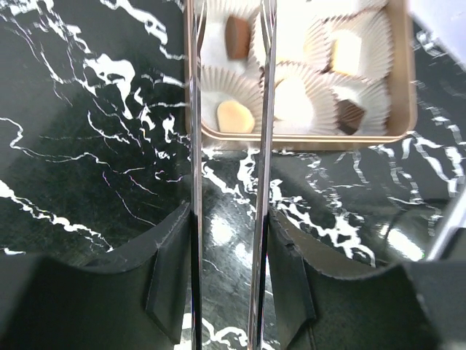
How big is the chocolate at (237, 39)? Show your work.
Real span: about 3.5 cm
Edges: (237, 17), (237, 59)
Span in pixels = 59 - 17 = 42 px
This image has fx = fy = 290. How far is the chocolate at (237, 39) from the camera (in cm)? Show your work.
Distance from the camera = focal length * real span / span in pixels = 290 * 3.5 / 42 = 24.2 cm
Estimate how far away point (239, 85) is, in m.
0.237
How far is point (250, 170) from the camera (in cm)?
26.0
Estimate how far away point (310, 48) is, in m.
0.256
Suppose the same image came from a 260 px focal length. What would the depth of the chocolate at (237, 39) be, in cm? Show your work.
Distance from the camera = focal length * real span / span in pixels = 260 * 3.5 / 42 = 21.7 cm
